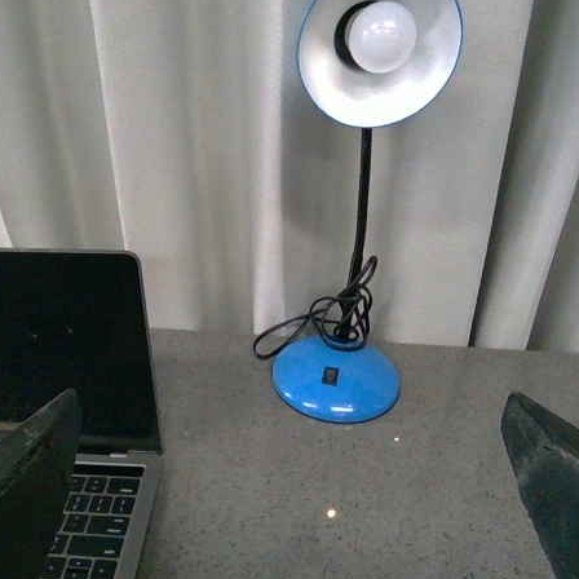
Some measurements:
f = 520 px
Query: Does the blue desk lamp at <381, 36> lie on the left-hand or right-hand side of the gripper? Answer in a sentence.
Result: Relative to the end effector, the blue desk lamp at <381, 36> falls on the right.
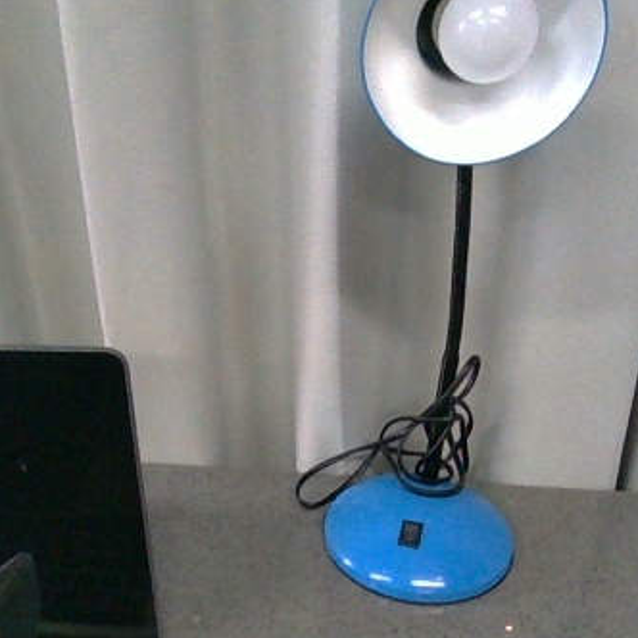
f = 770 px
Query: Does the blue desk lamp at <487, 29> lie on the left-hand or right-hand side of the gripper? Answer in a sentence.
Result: Relative to the end effector, the blue desk lamp at <487, 29> falls on the right.
